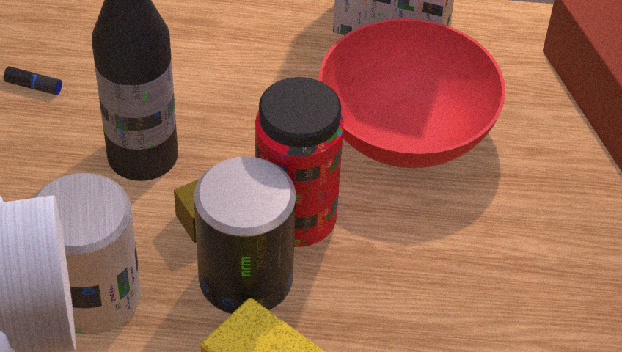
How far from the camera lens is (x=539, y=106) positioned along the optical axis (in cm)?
116.7

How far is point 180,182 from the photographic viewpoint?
3.604 ft

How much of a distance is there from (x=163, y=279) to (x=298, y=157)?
0.519 feet

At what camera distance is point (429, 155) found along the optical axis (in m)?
1.056

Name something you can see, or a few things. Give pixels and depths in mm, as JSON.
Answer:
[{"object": "battery", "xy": [32, 81], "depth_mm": 1151}]

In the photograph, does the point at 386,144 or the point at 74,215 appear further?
the point at 386,144

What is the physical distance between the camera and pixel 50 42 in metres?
1.199

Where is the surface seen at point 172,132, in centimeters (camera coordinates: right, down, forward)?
(-11.4, -3.6, 108.1)

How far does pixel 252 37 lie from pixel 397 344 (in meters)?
0.351

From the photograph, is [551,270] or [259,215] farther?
[551,270]

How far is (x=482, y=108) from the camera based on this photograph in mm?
1128

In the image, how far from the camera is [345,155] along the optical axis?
1123 mm

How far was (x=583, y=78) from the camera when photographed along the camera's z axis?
3.760ft

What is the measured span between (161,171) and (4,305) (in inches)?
20.42

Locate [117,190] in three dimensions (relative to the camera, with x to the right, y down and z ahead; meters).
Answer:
(-0.140, 0.010, 0.950)

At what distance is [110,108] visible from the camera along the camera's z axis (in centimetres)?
103.9

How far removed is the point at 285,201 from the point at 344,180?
16.4cm

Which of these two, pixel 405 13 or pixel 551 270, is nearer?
pixel 551 270
